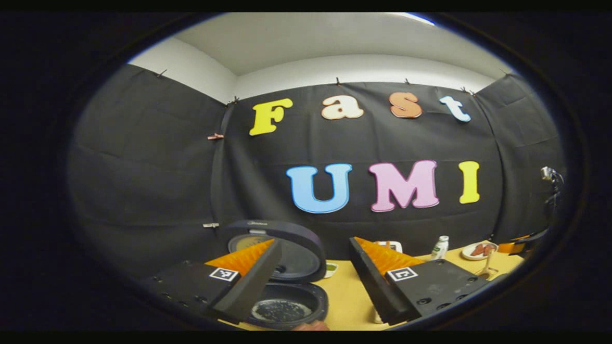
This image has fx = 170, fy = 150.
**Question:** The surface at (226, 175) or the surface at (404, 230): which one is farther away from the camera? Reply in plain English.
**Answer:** Between the surface at (226, 175) and the surface at (404, 230), the greater distance from the camera belongs to the surface at (226, 175).

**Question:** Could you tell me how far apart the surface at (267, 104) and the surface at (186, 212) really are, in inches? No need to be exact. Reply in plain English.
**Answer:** The vector from the surface at (267, 104) to the surface at (186, 212) has a length of 34 inches.

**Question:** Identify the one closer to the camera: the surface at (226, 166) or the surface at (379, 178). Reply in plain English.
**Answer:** Of the surface at (226, 166) and the surface at (379, 178), nearest the camera position is the surface at (379, 178).

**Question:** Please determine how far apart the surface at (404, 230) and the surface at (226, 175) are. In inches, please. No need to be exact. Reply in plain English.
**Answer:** The surface at (226, 175) lies at a distance from the surface at (404, 230) of about 41 inches.

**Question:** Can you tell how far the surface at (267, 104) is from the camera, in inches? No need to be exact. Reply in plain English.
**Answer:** The surface at (267, 104) sits 36 inches from the camera.

